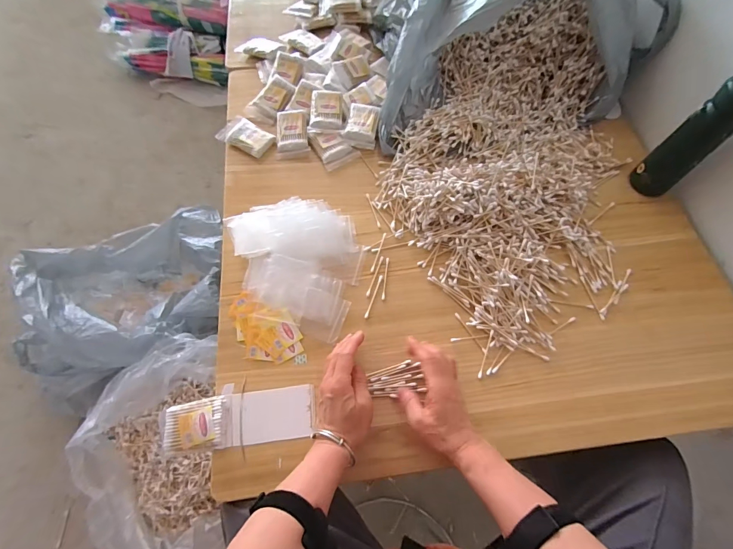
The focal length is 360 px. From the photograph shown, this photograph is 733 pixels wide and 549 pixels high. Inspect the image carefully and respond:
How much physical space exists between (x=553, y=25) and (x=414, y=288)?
21.37 inches

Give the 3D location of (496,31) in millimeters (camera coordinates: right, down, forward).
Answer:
(245, -456, 683)

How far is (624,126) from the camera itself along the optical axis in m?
0.664

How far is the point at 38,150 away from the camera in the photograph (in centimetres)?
132.5

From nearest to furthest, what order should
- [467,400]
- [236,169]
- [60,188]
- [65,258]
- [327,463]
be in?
[327,463] → [467,400] → [236,169] → [65,258] → [60,188]

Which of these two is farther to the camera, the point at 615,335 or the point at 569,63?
the point at 569,63

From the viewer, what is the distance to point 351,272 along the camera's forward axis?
54.1 cm

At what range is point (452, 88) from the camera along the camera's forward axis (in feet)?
2.267

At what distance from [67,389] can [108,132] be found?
965 mm

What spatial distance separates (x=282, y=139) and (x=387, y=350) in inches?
15.98

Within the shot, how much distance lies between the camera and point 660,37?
58.2 cm

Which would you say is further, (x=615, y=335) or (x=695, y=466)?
(x=695, y=466)

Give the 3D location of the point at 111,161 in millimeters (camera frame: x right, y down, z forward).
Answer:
(-962, -428, 1376)

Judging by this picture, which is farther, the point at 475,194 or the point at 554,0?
the point at 554,0

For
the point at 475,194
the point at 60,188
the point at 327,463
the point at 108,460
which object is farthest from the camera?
the point at 60,188

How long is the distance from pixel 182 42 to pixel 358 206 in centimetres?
127.1

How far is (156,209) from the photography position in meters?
1.243

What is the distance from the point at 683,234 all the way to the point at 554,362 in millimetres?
285

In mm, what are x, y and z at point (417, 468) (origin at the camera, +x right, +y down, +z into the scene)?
(62, 235, 442)

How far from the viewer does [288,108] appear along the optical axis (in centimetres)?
66.3

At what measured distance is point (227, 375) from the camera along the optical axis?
1.583 ft

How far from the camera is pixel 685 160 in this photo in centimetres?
52.9

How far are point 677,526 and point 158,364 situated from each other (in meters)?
0.832
